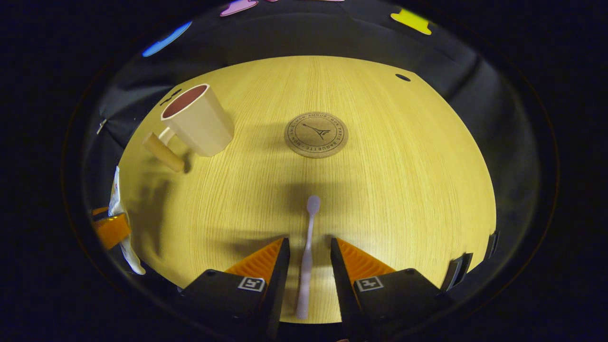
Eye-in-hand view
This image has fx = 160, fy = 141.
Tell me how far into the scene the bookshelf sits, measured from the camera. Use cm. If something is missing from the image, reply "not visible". not visible
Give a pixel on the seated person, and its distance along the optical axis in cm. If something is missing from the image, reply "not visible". not visible
